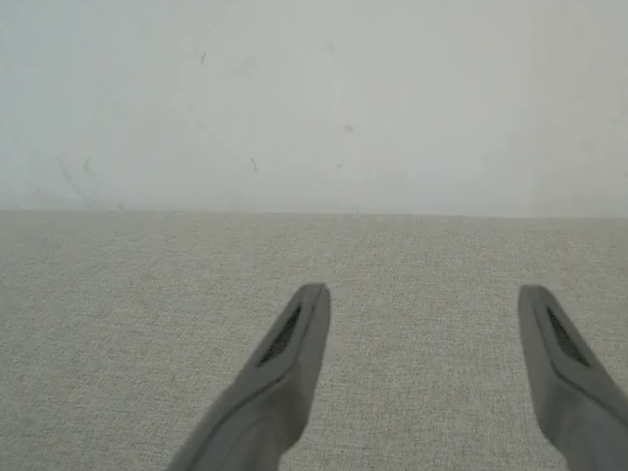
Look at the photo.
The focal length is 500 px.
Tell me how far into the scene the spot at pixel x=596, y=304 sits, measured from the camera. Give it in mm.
approximately 309 mm

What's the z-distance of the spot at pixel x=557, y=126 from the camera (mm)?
approximately 496 mm

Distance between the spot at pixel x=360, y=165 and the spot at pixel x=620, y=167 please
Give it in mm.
approximately 300 mm

